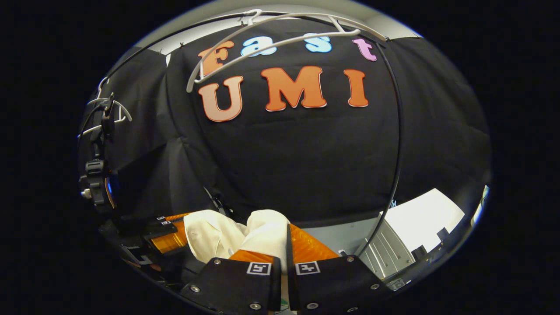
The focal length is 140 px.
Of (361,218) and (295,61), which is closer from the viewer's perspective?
(295,61)

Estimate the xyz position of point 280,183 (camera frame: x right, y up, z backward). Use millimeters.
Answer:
(-2, -179, -957)

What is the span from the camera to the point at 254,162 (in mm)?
909

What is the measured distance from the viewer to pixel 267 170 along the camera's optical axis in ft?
3.047

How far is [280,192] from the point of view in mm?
984

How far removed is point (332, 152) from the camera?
2.841 ft

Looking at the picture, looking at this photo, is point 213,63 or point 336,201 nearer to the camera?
point 213,63

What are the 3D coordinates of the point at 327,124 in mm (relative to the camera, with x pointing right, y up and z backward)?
(292, 260, -809)

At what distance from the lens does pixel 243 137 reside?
85.2cm

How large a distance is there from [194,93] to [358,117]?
3.707 feet

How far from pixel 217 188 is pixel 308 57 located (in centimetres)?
126.8

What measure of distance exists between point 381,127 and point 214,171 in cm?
131.2

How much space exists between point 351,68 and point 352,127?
492 millimetres

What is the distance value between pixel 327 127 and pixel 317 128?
0.063m

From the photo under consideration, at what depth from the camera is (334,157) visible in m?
0.877

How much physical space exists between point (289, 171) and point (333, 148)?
33.4 cm

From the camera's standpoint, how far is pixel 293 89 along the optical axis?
29.19 inches

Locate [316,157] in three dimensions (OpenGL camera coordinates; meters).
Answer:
(0.230, 0.023, -0.884)

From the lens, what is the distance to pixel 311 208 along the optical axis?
1019 mm

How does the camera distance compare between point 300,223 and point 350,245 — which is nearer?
point 350,245

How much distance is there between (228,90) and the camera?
751mm
